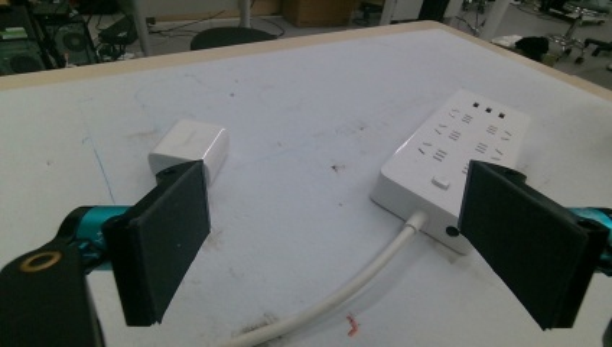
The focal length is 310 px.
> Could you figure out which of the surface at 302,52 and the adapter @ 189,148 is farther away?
the surface at 302,52
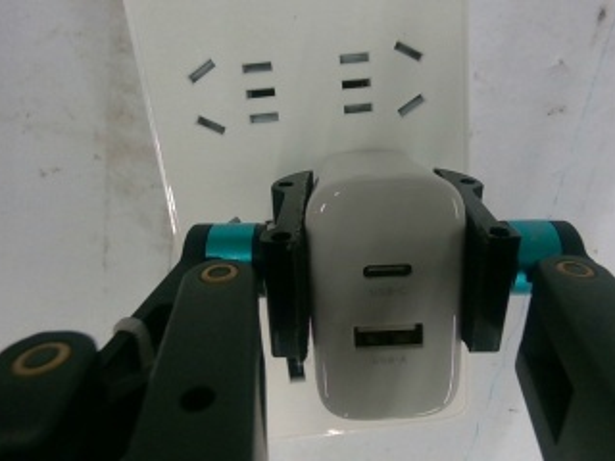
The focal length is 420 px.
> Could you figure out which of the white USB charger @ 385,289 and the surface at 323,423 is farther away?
the surface at 323,423
